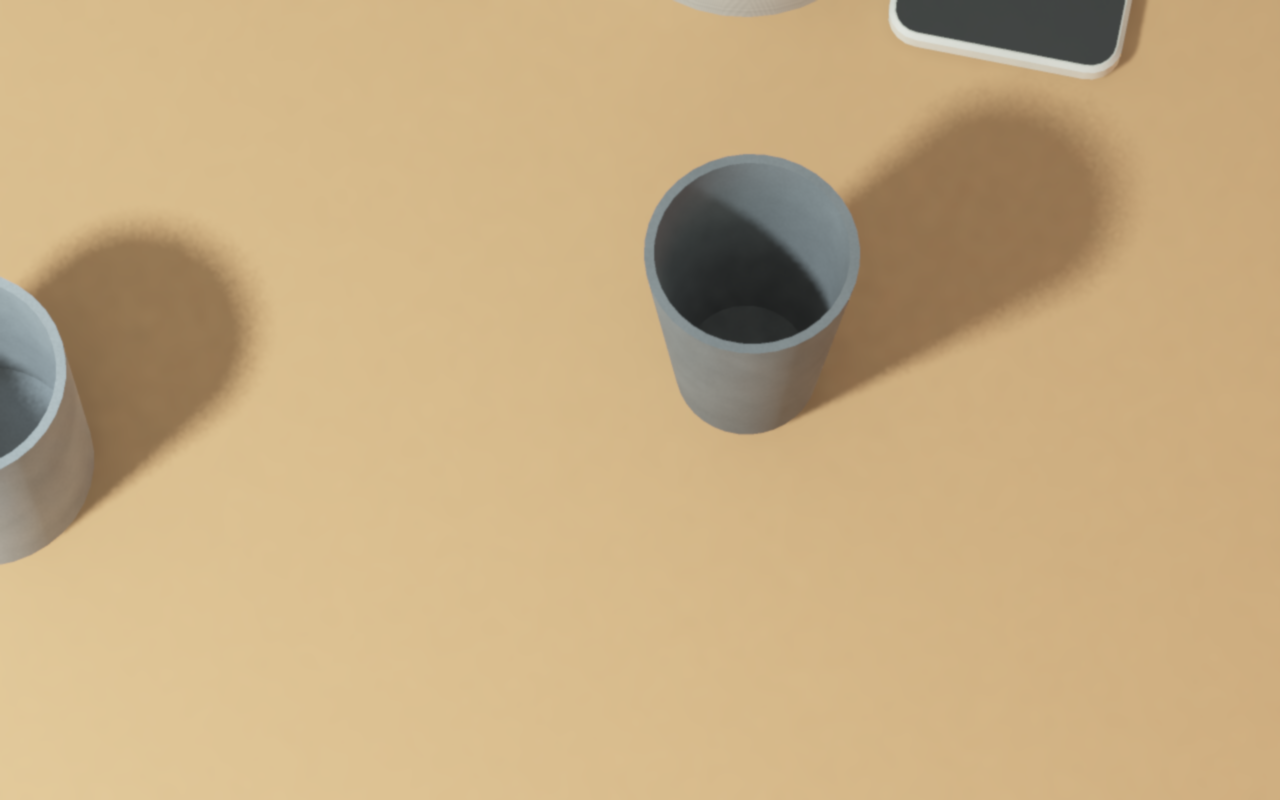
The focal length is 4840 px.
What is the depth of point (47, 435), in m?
1.47
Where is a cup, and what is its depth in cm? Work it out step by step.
Position in the image: (750, 286)
Edge pixels: (644, 251), (837, 327)
Span in pixels = sqrt((837 - 644)^2 + (327 - 251)^2) = 207 px
Actual span: about 6.3 cm
Distance from the camera = focal length * actual span / span in pixels = 4840 * 6.3 / 207 = 147.3 cm
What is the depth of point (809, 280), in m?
1.52
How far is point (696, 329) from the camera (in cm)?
145.4
